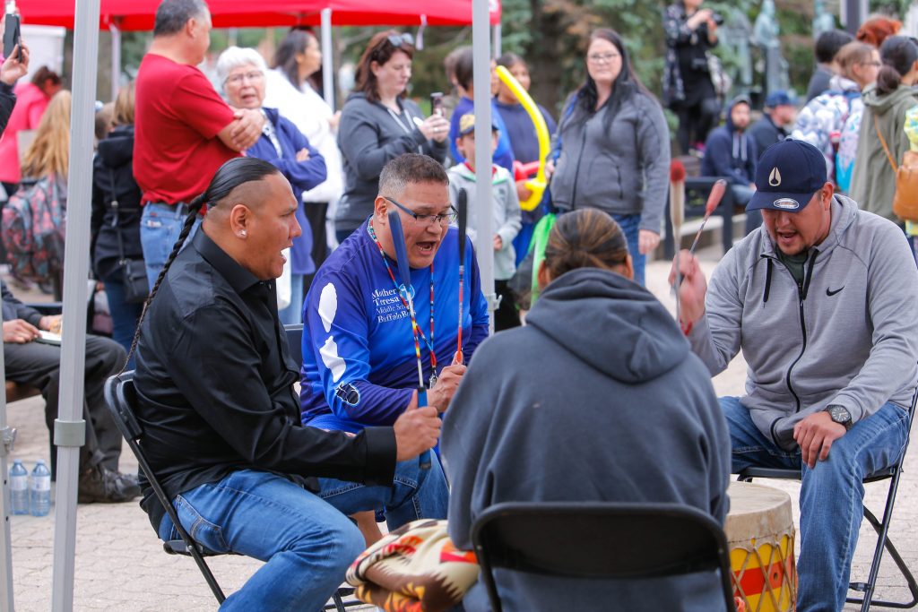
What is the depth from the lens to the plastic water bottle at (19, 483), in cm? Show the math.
Edge pixels: (17, 458), (20, 515)
True size across the view ≈ 25.5 cm
Size in pixels = sqrt((20 - 17)^2 + (515 - 458)^2) = 57 px
Focal length ≈ 1200 px
Distance from the camera = focal length * true size / size in pixels = 1200 * 25.5 / 57 = 536.8 cm
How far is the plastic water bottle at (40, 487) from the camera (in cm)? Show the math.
Edge pixels: (41, 459), (41, 516)
True size across the view ≈ 25.5 cm
Size in pixels = 516 - 459 = 57 px
Distance from the camera = focal length * true size / size in pixels = 1200 * 25.5 / 57 = 536.8 cm
